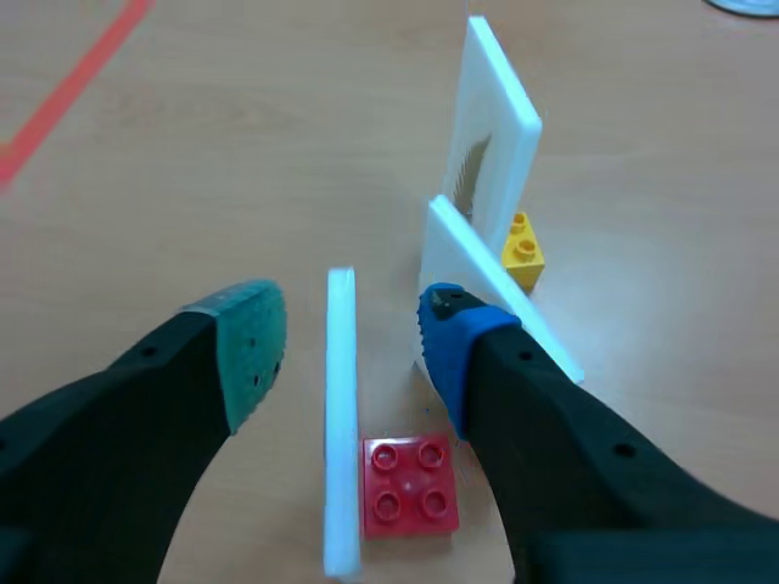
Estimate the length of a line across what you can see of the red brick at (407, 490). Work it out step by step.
Real span ~ 3.4 cm
Edge pixels: (404, 438), (411, 536)
Span in pixels = sqrt((411 - 404)**2 + (536 - 438)**2) = 98 px
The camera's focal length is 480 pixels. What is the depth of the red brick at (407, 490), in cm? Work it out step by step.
Depth = focal length * real span / span in pixels = 480 * 3.4 / 98 = 16.7 cm
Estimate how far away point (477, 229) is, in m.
0.181
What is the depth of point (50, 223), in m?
0.267
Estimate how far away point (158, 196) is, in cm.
27.7
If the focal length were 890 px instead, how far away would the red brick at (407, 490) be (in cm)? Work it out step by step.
Depth = focal length * real span / span in pixels = 890 * 3.4 / 98 = 30.9 cm
